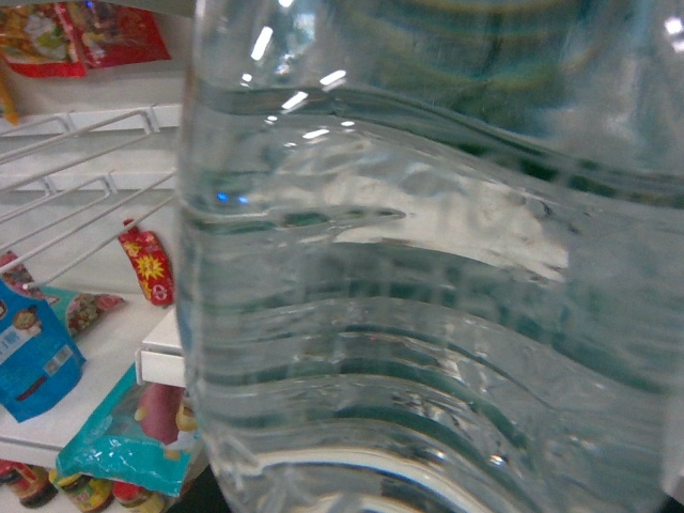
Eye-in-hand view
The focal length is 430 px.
> Compute the depth of the point at (222, 491) in camera coordinates. I need it in millimeters. Digits only.
61
> What's the distance between the point at (169, 438) and the point at (11, 432) in millimeters? Digits only.
282
> Tell me the distance between the camera and the point at (82, 80). I need it in millimeters. Digits only.
627
> How far does the camera sit from the point at (145, 419) in millimeters? Digits only.
561
> Please determine whether the point at (93, 96) is closer to the camera than the point at (169, 438). (Y/N)
N.
> Find the distance between the point at (11, 432) and the camera. I need it in millimeters. Digits only.
623
